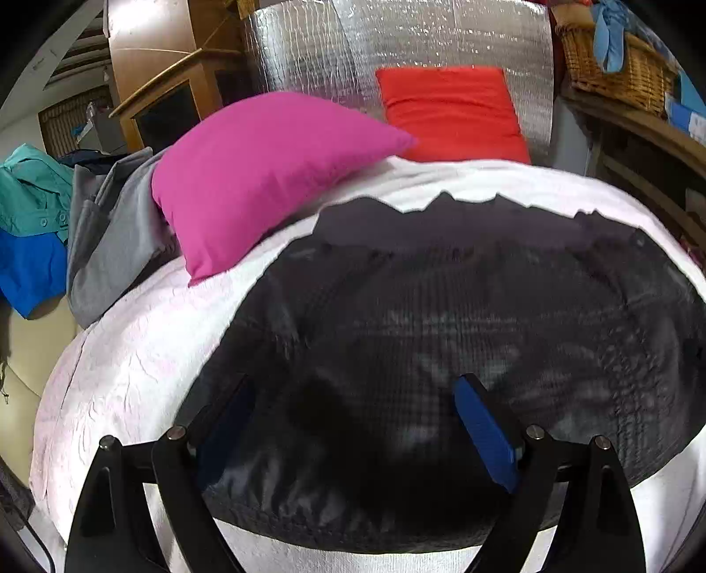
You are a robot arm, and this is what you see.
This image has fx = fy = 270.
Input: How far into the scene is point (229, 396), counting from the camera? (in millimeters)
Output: 89
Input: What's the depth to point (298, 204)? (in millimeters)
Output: 346
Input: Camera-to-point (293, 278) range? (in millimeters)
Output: 213
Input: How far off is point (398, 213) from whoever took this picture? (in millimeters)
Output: 271
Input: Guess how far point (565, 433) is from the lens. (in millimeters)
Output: 84
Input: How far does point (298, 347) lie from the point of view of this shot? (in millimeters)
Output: 162
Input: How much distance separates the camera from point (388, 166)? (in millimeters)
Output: 446
